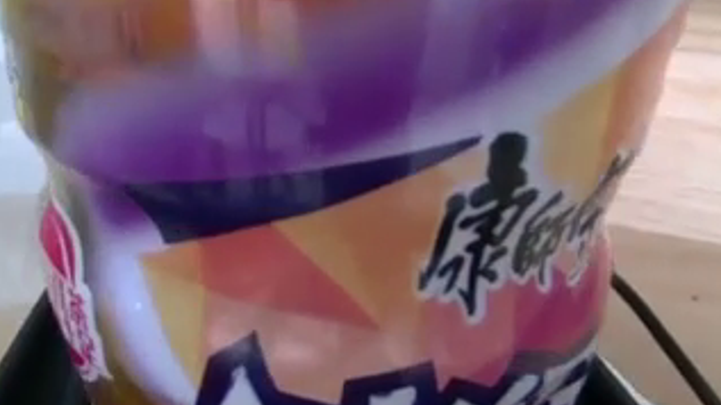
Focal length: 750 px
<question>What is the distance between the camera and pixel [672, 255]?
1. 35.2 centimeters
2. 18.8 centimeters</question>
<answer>1</answer>
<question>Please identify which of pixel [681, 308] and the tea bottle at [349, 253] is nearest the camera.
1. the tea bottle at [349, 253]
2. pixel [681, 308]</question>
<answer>1</answer>
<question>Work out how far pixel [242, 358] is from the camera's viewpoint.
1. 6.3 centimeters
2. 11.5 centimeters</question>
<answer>1</answer>
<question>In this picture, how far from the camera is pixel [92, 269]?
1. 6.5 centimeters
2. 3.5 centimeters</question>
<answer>1</answer>
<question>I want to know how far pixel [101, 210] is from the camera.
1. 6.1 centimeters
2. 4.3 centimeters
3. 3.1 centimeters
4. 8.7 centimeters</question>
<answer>1</answer>
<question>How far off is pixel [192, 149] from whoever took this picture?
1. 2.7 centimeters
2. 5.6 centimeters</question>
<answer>2</answer>
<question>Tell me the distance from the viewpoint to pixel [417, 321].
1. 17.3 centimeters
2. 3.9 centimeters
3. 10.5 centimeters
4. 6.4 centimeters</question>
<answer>4</answer>
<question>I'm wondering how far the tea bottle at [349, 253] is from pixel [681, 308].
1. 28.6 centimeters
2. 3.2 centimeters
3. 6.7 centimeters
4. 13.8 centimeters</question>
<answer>1</answer>
